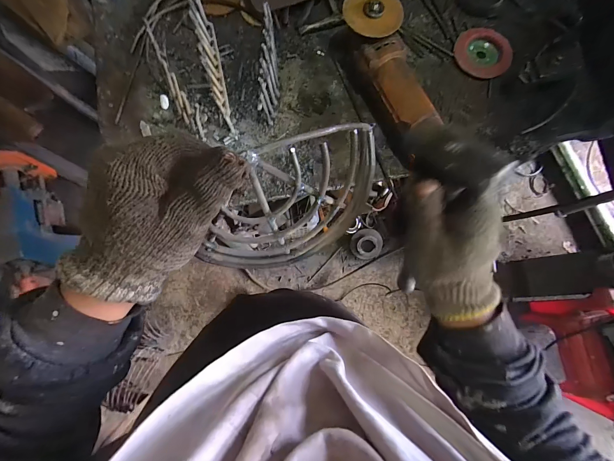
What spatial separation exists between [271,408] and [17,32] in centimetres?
149.9

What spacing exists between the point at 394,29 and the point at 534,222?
131.4cm

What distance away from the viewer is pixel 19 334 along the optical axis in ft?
0.63

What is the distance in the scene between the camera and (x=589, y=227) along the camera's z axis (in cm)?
132.2

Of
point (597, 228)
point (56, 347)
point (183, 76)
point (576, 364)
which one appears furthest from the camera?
point (597, 228)

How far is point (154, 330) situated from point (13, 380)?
113.8 cm

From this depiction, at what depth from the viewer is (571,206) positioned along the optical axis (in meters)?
0.54

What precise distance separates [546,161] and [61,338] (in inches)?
67.16

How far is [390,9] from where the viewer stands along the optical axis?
418mm

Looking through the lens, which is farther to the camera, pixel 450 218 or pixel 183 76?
pixel 183 76

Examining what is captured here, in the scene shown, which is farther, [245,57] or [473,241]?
[245,57]

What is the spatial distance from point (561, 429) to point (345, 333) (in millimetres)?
193

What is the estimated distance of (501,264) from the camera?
4.297 feet

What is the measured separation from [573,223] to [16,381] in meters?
1.90

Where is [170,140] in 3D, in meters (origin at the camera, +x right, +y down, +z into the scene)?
(-0.084, -0.056, 0.186)

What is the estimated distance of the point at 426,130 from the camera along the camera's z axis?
0.21m

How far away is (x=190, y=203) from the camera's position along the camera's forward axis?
18.8 centimetres

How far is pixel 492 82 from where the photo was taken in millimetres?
485

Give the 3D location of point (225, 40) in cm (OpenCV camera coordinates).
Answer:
(-13.8, -32.3, 50.8)

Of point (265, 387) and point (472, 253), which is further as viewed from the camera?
point (472, 253)

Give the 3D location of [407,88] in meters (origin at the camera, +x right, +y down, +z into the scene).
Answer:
(0.140, -0.199, 0.418)

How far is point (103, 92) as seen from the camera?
0.47 metres

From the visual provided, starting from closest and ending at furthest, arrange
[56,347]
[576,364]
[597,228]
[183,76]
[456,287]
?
[56,347] → [456,287] → [183,76] → [576,364] → [597,228]
